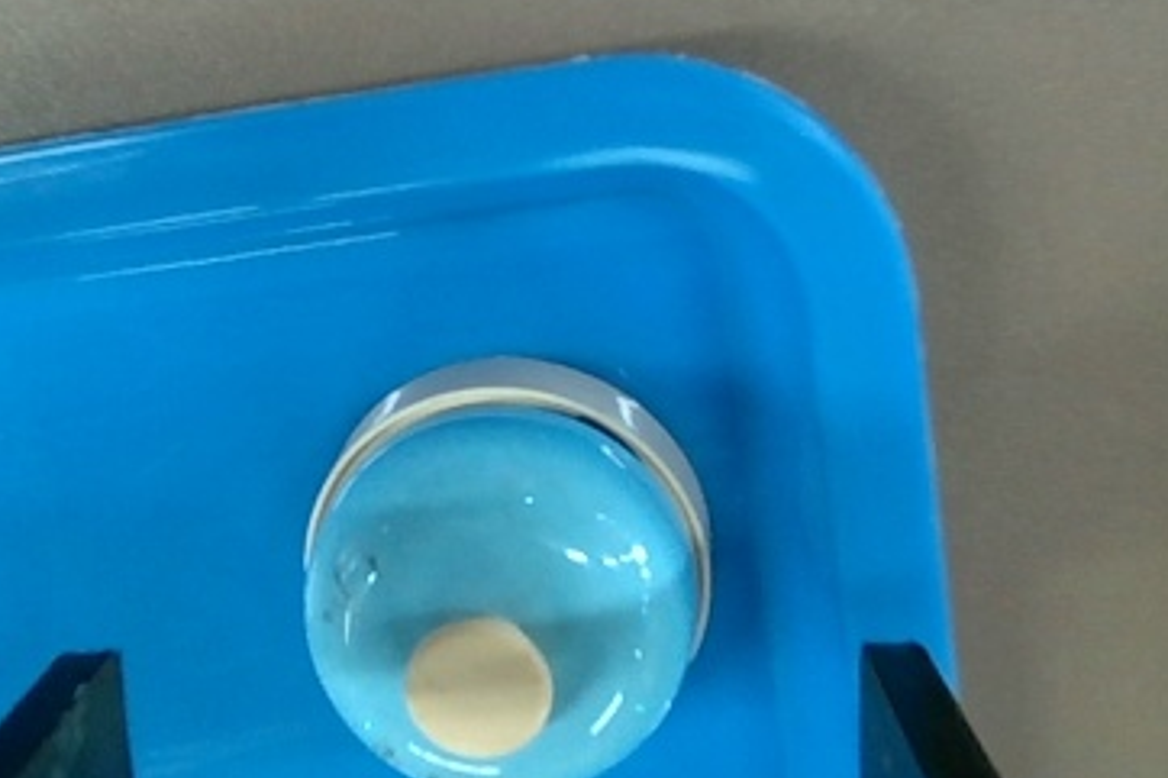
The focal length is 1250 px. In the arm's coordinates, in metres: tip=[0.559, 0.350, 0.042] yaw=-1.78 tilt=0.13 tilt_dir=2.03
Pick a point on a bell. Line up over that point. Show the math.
Bell: pixel (504, 621)
Spot straight below the gripper: (494, 666)
Gap right in the picture ≈ 0.001 m
Gap up in the picture ≈ 0.005 m
Picture right, in the arm's axes = (cos(yaw), sin(yaw)) = (cos(-1.78), sin(-1.78)) = (-0.208, -0.978)
Picture up, in the arm's axes = (-sin(yaw), cos(yaw)) = (0.978, -0.208)
Move = gap right * picture right + gap up * picture up = 0.001 * (-0.208, -0.978) + 0.005 * (0.978, -0.208) = (0.005, -0.002) m
Goal = tip + move = (0.559, 0.350) + (0.005, -0.002) = (0.564, 0.348) m
Distance to move = sqrt(0.005^2 + (-0.002)^2) = 0.005 m
Lined up already (within 0.02 m)? 0.005 < 0.02, so yes
